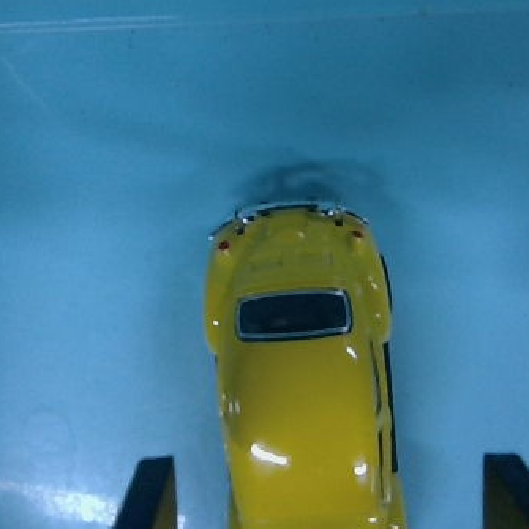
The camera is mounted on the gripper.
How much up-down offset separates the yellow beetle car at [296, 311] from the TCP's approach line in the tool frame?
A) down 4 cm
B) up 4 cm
B) up 4 cm
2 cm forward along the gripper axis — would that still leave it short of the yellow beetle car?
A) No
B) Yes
A) No
